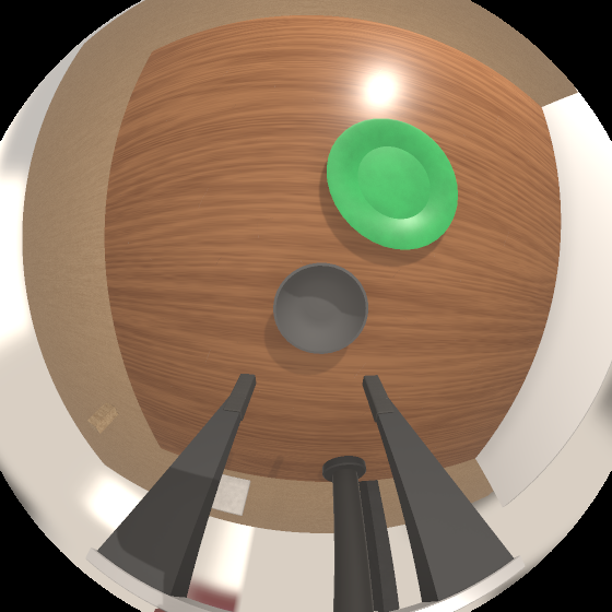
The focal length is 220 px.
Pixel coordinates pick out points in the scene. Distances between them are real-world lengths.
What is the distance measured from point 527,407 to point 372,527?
47.33 inches

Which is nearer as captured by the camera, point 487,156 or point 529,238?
point 487,156

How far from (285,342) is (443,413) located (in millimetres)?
322

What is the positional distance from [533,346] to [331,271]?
0.474 m

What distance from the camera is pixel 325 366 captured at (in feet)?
0.938

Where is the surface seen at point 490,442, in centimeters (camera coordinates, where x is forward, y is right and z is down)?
(35.1, 50.3, 37.1)

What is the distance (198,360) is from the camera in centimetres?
29.4

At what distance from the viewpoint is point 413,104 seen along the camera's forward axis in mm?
176

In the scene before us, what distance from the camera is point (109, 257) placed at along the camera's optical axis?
252 millimetres

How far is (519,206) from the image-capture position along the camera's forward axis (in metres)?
0.200

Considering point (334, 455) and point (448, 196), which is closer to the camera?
point (448, 196)

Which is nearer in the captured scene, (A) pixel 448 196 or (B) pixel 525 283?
(A) pixel 448 196

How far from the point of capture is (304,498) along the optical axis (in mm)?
1799

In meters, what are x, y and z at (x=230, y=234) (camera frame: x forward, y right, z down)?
(0.241, -0.092, -0.087)

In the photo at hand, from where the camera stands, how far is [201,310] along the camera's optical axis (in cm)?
27.0

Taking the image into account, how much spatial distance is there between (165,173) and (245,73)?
188mm

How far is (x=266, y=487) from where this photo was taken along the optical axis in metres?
1.743
